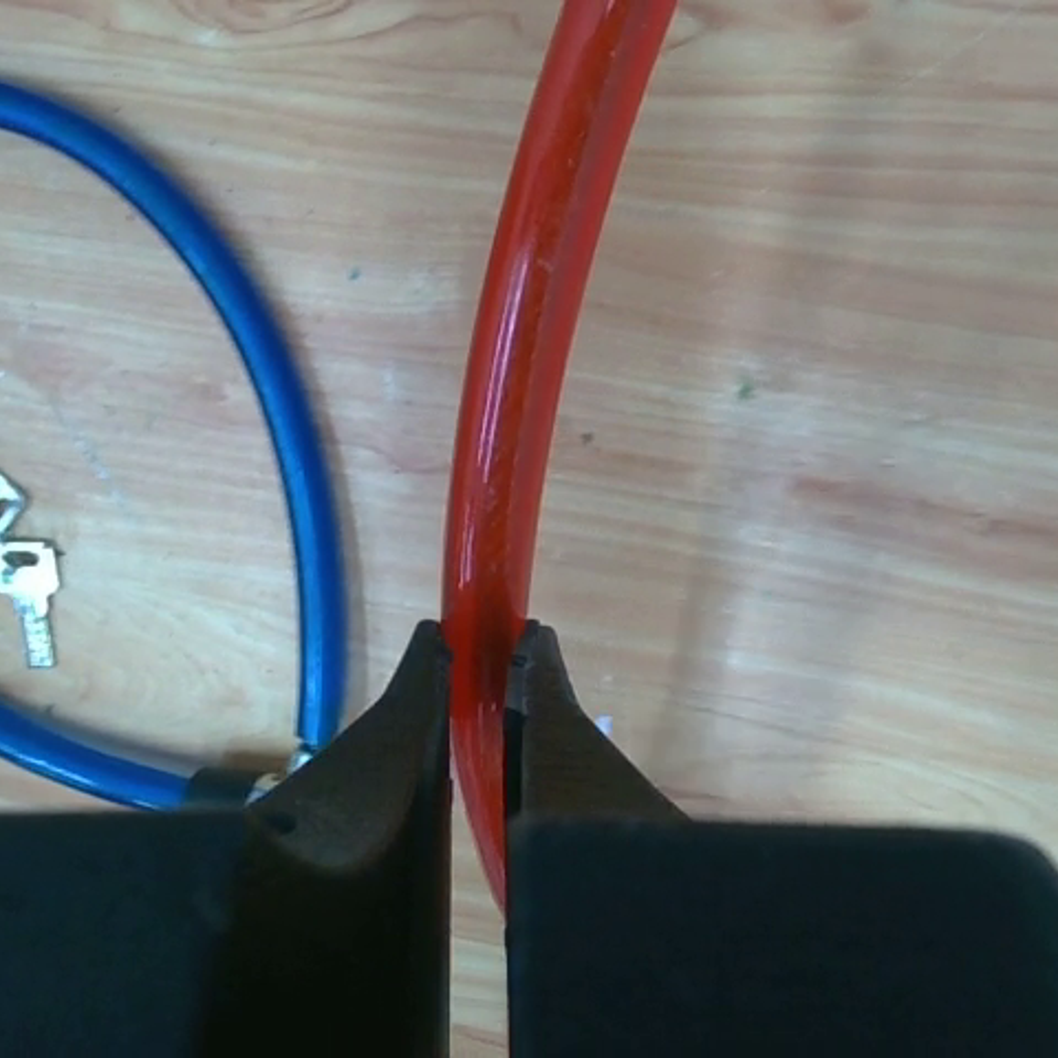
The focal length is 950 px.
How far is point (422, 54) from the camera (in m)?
0.230
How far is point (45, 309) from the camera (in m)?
0.260
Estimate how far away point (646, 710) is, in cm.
26.2
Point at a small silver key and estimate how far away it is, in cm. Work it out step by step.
Position in the image: (25, 574)
Edges: (19, 541), (44, 666)
Size in the image = sqrt((44 - 19)**2 + (666 - 541)**2) = 127 px
Actual size ~ 3.9 cm
Distance = focal length * actual size / size in the image = 950 * 3.9 / 127 = 29.2 cm
